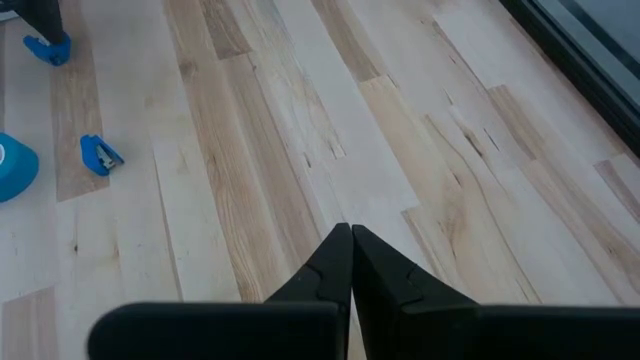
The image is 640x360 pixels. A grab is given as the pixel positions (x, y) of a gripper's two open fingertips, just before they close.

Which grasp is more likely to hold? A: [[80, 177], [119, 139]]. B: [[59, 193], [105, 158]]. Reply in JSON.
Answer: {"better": "A", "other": "finger_hits_object"}

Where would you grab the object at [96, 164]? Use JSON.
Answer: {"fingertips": [[78, 174], [121, 140]]}

